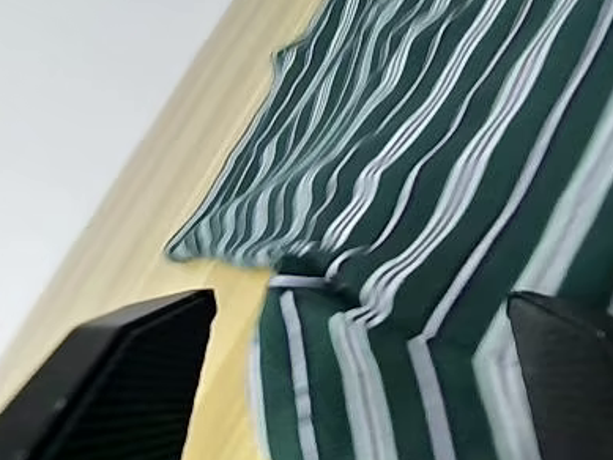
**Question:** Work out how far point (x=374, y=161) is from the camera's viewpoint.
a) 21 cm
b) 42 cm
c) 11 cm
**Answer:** a

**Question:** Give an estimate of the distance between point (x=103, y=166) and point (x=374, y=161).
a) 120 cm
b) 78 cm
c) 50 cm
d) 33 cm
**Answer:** c

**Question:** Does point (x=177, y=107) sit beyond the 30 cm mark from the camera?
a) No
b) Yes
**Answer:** b

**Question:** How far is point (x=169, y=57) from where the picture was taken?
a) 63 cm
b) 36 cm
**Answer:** a

